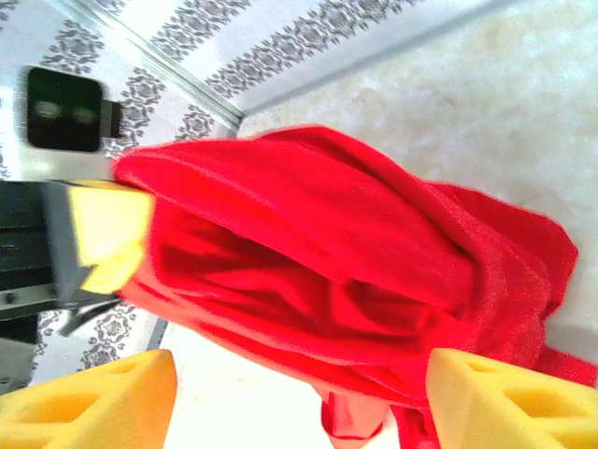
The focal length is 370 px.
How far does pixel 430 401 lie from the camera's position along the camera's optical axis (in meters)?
0.093

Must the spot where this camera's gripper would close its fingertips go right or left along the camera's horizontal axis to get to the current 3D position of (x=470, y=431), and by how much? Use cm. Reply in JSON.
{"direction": "right", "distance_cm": 3.4}

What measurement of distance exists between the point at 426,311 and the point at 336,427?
0.778 ft

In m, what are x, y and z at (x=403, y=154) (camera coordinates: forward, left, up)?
(0.464, -0.131, 0.093)

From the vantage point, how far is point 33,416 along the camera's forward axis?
64 mm

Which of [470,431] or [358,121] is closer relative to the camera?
[470,431]

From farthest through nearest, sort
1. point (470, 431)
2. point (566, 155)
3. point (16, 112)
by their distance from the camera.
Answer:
point (566, 155) > point (16, 112) > point (470, 431)

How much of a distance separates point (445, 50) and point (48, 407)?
0.551m

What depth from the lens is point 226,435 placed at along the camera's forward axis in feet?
1.596

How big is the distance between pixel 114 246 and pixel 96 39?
742mm

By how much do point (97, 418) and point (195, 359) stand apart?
0.594 metres

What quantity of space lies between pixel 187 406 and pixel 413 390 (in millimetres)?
503

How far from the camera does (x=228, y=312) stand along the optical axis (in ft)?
0.521

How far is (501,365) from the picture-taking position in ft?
0.261

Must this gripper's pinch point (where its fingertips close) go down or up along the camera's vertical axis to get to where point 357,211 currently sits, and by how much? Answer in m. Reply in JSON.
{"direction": "up", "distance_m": 0.042}

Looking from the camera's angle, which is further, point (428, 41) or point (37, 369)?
point (37, 369)

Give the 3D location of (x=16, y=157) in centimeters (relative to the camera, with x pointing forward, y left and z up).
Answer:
(19.1, 14.9, 3.7)

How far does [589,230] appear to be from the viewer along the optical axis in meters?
0.293

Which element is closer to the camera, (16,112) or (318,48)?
(16,112)

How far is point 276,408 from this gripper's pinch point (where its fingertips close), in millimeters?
399

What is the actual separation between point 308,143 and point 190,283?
0.092 metres

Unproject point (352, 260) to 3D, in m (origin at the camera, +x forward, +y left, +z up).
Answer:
(0.147, -0.021, -0.013)

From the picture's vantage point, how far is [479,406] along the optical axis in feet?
0.226

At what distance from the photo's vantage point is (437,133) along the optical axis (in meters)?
0.439

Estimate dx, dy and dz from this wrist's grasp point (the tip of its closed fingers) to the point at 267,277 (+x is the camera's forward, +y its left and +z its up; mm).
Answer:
(67, 14, 14)

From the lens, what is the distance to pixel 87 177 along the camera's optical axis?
8.31 inches

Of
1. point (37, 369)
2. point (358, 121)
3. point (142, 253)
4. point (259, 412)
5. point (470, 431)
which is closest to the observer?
point (470, 431)
